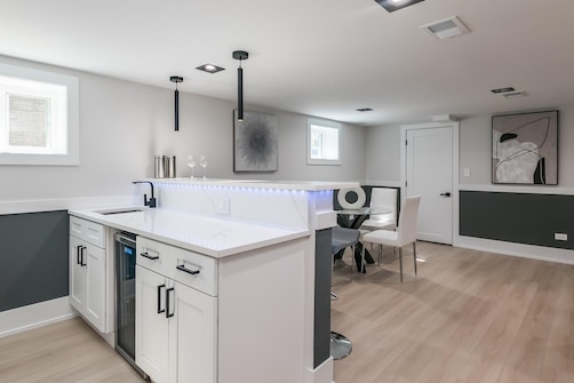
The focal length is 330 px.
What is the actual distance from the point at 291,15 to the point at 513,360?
277 centimetres

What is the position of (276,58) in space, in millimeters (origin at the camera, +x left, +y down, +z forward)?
(94, -1118, 2737)

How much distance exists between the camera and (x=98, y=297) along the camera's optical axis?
8.14 feet

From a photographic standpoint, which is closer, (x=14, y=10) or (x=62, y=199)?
(x=14, y=10)

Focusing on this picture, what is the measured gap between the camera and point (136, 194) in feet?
11.4

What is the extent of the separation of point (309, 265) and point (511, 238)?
477 centimetres

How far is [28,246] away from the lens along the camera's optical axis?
9.16 feet

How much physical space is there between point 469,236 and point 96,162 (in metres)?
5.65

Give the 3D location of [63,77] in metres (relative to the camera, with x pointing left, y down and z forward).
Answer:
(2.03, -1.04, 2.90)

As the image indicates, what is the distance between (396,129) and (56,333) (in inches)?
241

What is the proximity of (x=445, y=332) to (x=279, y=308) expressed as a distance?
1.78 m

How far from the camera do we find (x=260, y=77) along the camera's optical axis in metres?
3.29

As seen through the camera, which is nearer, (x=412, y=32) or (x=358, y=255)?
(x=412, y=32)

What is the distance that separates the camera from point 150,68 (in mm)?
2941

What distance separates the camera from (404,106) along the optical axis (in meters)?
4.85

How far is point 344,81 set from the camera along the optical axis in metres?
3.48

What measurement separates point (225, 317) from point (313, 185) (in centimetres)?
83

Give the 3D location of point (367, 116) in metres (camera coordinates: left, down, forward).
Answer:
(-1.36, -1.30, 5.66)

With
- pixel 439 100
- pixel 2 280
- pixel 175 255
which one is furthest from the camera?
pixel 439 100

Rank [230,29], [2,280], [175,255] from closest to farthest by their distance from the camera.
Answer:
[175,255]
[230,29]
[2,280]

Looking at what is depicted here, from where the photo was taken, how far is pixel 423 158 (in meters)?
6.25

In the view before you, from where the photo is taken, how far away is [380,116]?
5.66 m
